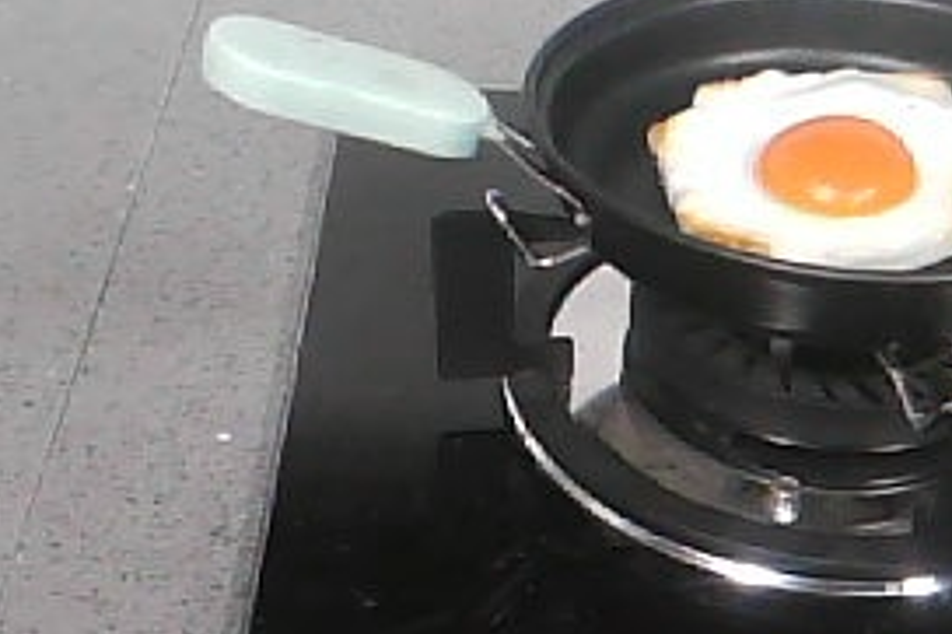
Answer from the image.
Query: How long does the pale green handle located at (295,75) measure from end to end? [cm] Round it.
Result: Looks like 7 centimeters.
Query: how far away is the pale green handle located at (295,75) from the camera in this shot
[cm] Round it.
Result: Somewhere near 37 centimeters.
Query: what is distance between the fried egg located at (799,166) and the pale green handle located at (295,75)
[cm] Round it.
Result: 13 centimeters
